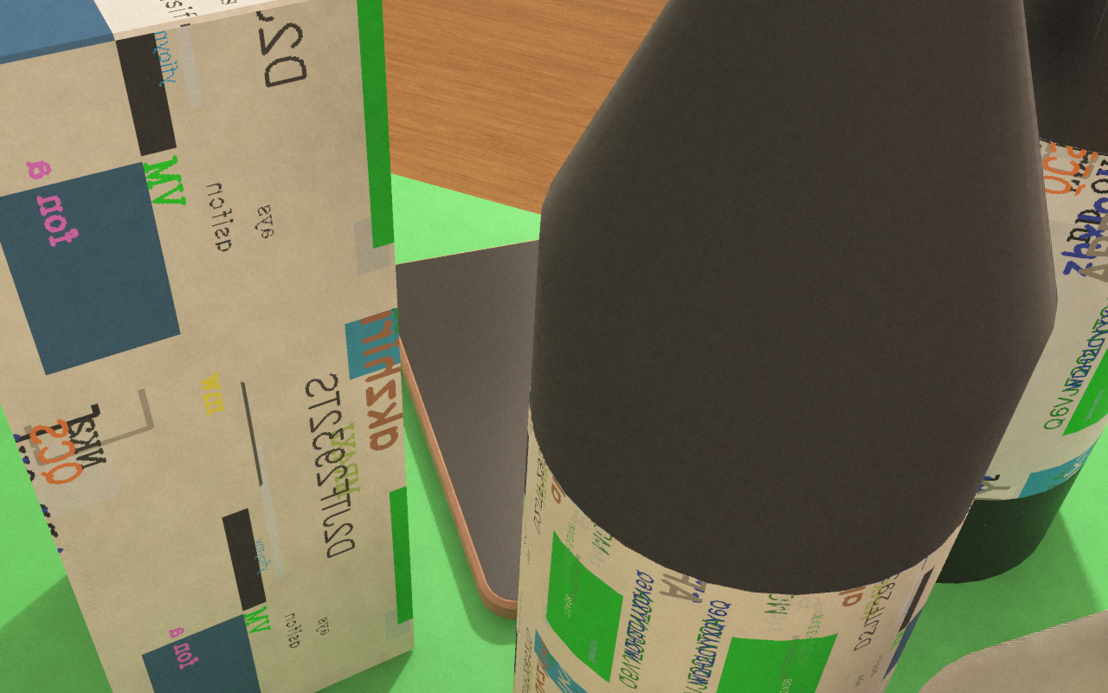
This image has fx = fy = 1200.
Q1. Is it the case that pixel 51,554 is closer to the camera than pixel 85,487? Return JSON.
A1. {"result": false}

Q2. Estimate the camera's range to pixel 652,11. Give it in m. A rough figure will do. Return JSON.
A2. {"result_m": 2.22}

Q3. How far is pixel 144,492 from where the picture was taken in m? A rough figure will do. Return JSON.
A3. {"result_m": 0.24}

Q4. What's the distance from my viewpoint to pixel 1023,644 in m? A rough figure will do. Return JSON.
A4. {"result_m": 0.17}

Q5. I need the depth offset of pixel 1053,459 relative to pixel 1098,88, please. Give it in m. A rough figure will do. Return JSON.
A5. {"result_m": 0.08}

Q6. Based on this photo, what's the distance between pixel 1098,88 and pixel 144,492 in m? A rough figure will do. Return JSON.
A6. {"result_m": 0.21}

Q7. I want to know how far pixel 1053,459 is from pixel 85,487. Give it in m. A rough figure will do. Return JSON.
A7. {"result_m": 0.25}

